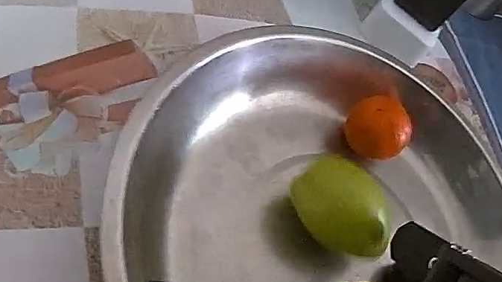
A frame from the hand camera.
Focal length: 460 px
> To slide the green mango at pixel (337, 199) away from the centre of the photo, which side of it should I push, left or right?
left
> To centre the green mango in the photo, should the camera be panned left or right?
right
